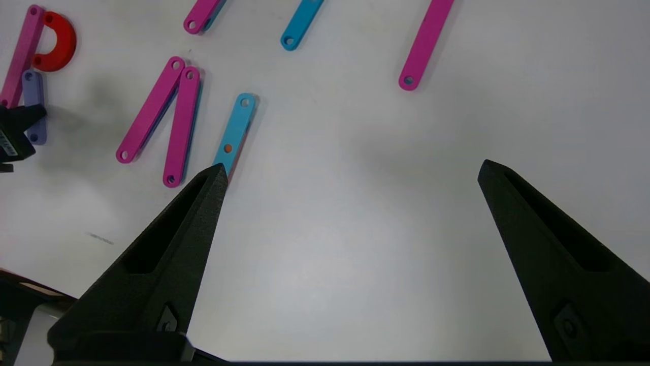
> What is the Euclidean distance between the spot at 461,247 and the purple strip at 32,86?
501 millimeters
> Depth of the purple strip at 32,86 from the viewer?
377 millimeters
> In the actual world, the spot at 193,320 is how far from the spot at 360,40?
339 millimeters
